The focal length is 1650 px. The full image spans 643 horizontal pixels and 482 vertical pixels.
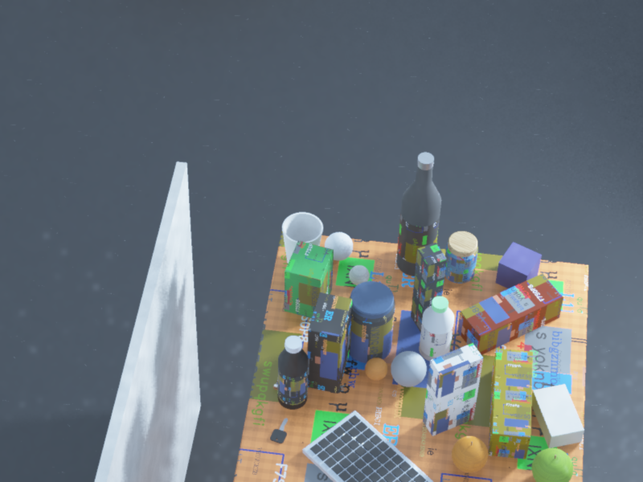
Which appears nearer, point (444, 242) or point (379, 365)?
point (379, 365)

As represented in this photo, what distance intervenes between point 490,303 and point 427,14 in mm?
1819

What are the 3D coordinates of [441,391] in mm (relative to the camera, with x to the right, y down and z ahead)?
(213, 268, 2931)

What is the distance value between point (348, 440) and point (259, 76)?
1822 mm

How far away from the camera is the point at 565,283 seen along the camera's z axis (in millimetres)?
3279

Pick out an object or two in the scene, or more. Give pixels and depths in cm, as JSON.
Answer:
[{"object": "ball", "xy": [408, 369], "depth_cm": 305.7}, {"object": "jar", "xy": [371, 321], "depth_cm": 303.6}]

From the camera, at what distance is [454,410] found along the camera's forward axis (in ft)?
9.852

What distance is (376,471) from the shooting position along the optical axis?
2.961 m

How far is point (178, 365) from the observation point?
135.98 inches

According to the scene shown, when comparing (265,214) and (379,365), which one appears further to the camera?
(265,214)

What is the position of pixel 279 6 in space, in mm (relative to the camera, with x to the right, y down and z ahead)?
(-123, -685, 4809)

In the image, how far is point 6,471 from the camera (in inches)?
147.56

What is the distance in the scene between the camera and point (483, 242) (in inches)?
166.61

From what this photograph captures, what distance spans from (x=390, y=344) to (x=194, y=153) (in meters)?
1.437

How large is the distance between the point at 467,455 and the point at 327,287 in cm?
46.3

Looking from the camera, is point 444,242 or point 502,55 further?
point 502,55

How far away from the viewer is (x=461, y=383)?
9.659ft

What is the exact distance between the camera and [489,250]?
4215 mm
